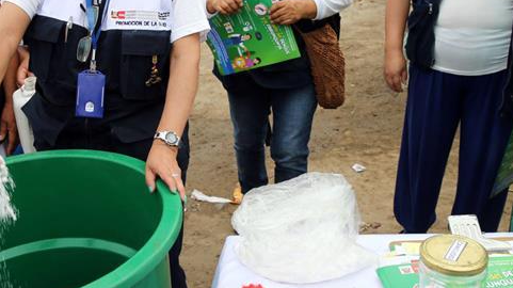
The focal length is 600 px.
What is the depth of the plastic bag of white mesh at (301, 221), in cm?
141.9
